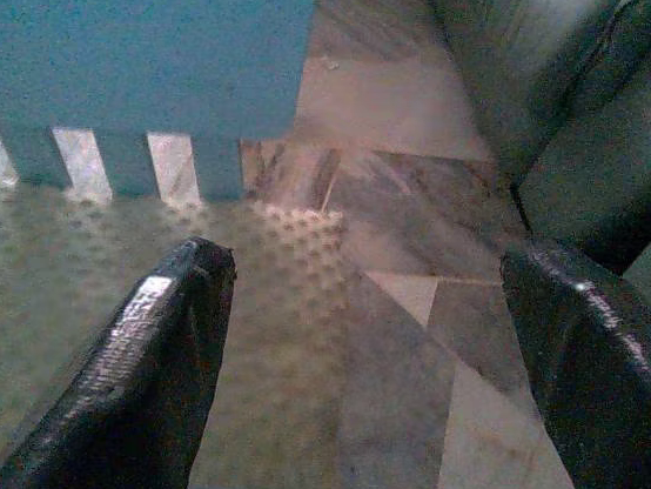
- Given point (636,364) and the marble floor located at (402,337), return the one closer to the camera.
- Point (636,364)
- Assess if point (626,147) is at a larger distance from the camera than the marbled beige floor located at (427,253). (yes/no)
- No
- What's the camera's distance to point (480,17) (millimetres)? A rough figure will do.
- About 892 mm
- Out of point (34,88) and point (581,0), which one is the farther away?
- Point (581,0)
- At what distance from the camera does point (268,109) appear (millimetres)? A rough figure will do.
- About 411 mm
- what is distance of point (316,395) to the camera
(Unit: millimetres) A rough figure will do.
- About 370 mm
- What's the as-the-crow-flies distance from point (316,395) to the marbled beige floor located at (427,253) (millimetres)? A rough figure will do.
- About 598 mm
